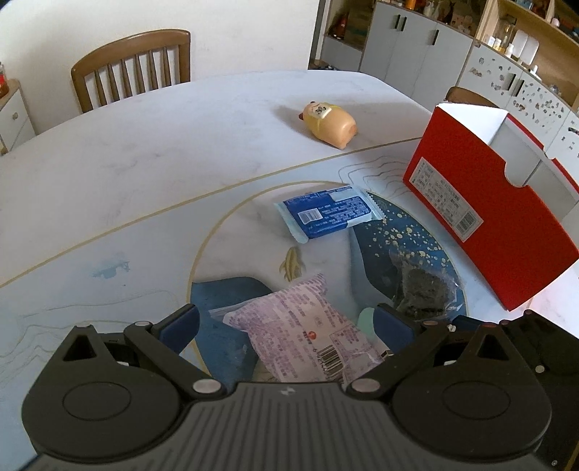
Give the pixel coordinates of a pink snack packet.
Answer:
(304, 329)

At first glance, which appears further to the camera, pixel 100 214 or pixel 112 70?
pixel 112 70

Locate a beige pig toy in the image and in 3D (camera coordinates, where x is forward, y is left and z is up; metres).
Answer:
(329, 123), at (0.296, -0.050, 0.139)

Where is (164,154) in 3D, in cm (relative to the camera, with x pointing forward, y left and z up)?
(28.5, 14.4, 10.2)

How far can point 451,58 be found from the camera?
1.391m

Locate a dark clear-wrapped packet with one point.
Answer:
(423, 290)

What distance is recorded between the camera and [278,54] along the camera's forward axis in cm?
104.6

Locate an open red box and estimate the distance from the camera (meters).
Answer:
[485, 209], 0.216 meters

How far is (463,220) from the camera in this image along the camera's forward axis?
0.803 ft

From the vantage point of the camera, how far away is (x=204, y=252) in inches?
8.55

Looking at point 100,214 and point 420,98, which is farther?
point 420,98

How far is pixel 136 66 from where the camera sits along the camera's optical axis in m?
0.736

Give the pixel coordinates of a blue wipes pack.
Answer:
(325,213)

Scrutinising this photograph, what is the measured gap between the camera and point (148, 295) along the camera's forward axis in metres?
0.188

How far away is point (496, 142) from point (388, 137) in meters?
0.239

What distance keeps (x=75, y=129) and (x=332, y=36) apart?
9.622ft

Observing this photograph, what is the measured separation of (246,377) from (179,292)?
0.269ft

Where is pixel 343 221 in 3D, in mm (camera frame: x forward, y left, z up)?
(238, -51, 17)

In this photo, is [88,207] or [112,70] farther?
[112,70]

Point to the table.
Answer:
(144,162)

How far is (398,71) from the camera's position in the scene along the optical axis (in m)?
1.870

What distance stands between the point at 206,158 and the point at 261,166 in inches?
2.55

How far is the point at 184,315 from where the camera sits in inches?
4.53
